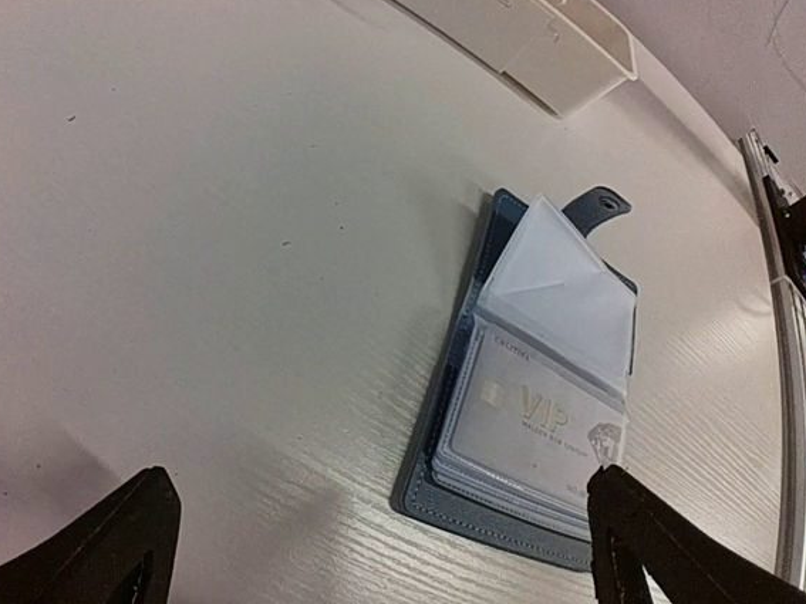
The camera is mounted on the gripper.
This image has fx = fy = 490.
### Does the end effector need a leftward or rightward shift to align with the white credit card at (528, 427)? Reply in plain English.
To bring the tool in line with the white credit card at (528, 427), nudge it right.

### How far in the gripper's pointing direction does the white credit card at (528, 427) lie beyond the fingertips? Roughly is fine. Reply in plain English.
Depth-wise, along the approach, the white credit card at (528, 427) lies in front of the fingers by 3 inches.

